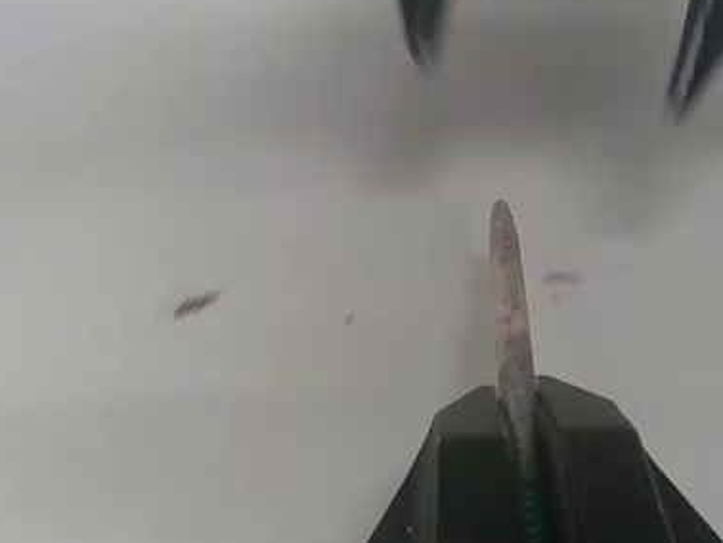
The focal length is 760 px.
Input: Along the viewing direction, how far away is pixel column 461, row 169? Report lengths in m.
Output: 0.137
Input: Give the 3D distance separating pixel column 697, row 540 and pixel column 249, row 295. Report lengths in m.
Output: 0.083
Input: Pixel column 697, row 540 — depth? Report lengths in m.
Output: 0.062
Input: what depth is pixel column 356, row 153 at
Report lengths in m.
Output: 0.141
